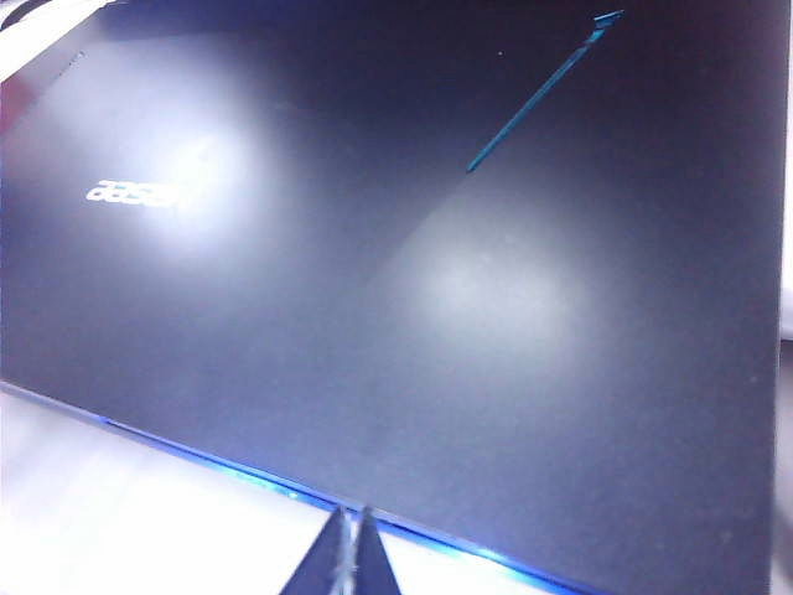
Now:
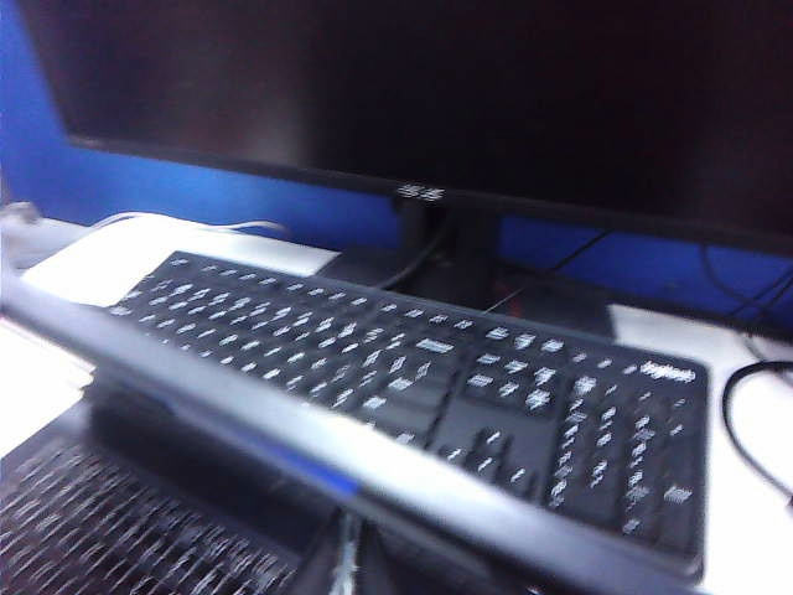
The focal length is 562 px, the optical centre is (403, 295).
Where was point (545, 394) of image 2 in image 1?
out of view
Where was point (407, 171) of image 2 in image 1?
out of view
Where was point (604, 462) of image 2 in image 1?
out of view
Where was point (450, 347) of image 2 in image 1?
out of view
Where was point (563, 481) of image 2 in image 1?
out of view
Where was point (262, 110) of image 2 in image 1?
out of view
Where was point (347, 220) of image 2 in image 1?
out of view
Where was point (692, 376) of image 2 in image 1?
out of view
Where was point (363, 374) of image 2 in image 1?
out of view
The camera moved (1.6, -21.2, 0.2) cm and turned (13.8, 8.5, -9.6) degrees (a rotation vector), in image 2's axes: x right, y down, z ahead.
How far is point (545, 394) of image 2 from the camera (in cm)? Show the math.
Same point in image 1: out of view, so can't triangulate
Estimated depth ≈ 35.9 cm
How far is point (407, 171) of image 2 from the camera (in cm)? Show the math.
Same point in image 1: out of view, so can't triangulate
Estimated depth ≈ 35.1 cm
